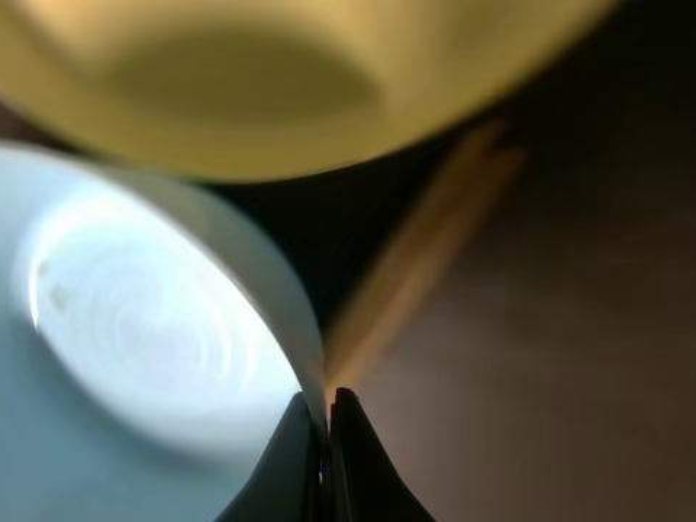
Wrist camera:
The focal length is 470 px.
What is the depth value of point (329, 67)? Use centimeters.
11.5 cm

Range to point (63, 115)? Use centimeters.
12.1 cm

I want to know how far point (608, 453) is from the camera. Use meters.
0.141 m

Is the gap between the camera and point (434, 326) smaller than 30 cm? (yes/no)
yes

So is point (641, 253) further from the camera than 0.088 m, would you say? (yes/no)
yes

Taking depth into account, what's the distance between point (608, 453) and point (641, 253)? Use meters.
0.061 m

